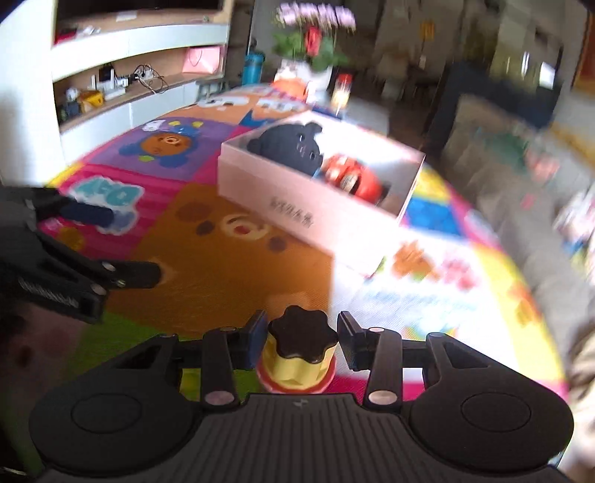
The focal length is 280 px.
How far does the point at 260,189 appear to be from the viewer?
0.906 feet

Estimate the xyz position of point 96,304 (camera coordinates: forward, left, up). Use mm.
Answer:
(106, 99, -26)

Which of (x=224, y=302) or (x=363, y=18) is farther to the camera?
(x=363, y=18)

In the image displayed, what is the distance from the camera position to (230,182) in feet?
0.962

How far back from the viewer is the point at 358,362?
101mm

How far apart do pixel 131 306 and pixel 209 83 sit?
2.439m

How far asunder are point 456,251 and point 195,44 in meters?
2.422

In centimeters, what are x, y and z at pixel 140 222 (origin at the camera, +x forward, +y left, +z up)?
(26.1, 17.2, 3.1)

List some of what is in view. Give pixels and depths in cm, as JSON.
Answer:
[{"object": "small toy cupcake", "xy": [297, 356], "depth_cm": 11.3}, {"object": "red toy", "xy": [353, 176], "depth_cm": 31.4}]

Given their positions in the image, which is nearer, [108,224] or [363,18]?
[108,224]

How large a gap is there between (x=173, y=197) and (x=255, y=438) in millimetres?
312

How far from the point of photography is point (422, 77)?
319.1cm

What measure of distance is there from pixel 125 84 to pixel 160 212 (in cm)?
203.5

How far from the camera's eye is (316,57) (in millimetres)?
1038

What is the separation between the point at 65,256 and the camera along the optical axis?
0.112 m

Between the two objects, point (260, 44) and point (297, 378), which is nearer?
point (297, 378)

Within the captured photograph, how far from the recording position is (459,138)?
1462mm

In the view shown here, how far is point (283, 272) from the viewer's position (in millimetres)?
250
